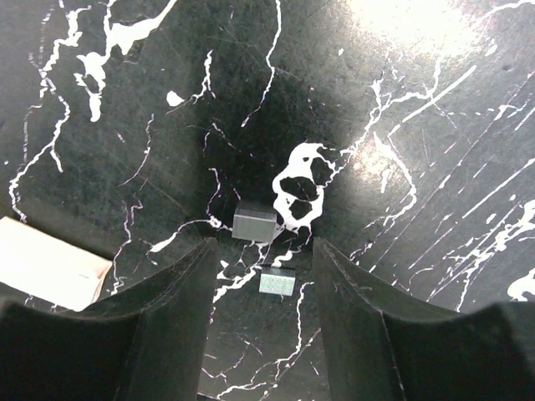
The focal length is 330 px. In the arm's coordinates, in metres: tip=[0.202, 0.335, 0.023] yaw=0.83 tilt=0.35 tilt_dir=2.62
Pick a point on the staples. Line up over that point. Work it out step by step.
Staples: pixel (255, 224)
Spot straight below the gripper: (265, 244)
Error right in the image ≈ -0.004 m
Error up in the image ≈ 0.011 m
Image right, in the arm's axes = (cos(yaw), sin(yaw)) = (cos(0.83), sin(0.83)) = (0.675, 0.738)
Image up, in the arm's axes = (-sin(yaw), cos(yaw)) = (-0.738, 0.675)
Move = error right × image right + error up × image up = -0.004 × (0.675, 0.738) + 0.011 × (-0.738, 0.675) = (-0.011, 0.004) m
New position = tip + move = (0.202, 0.335) + (-0.011, 0.004) = (0.191, 0.339) m
Length of the move = √((-0.011)² + 0.004²) = 0.012 m
Lined up before moving (within 0.02 m)? 0.012 < 0.02, so yes
